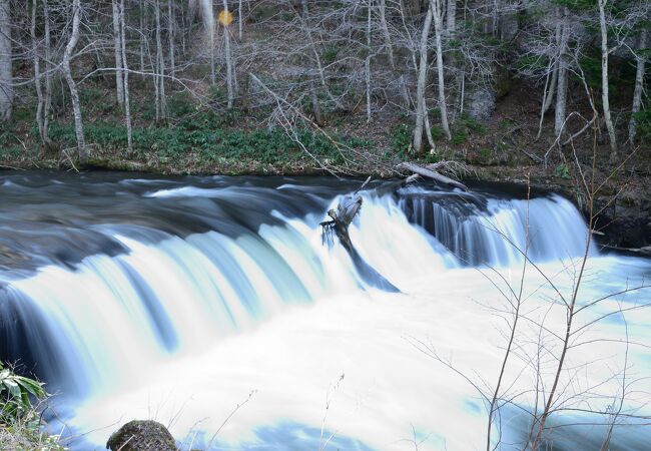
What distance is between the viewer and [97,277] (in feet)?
21.9

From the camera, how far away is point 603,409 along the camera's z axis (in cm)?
592

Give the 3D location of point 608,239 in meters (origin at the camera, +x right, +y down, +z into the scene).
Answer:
(6.18, 0.30, 12.52)

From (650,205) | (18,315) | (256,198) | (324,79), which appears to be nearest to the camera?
(18,315)

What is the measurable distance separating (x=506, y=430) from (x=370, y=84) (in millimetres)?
13467

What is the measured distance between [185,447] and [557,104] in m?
14.3

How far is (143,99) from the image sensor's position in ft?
67.4

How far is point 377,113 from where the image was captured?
18312 mm

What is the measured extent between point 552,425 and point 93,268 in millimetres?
5294

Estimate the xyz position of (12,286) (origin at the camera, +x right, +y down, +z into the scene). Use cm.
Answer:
(-311, 60, 570)

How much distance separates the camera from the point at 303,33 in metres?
19.8

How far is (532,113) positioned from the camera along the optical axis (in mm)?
17938

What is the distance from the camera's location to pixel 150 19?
23531mm

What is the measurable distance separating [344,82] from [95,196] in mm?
10847

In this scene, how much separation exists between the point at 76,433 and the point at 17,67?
70.6ft

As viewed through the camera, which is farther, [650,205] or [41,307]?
[650,205]

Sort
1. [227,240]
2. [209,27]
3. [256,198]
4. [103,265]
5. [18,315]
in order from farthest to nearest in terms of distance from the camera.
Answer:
1. [209,27]
2. [256,198]
3. [227,240]
4. [103,265]
5. [18,315]

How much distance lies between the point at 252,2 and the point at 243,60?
5.57 metres

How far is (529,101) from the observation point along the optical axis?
18.5 metres

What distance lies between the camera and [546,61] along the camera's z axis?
17.3 m

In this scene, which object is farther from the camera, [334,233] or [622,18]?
[622,18]

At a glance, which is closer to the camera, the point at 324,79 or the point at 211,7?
the point at 324,79

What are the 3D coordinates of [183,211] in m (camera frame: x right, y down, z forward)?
(-2.38, -0.23, 9.63)
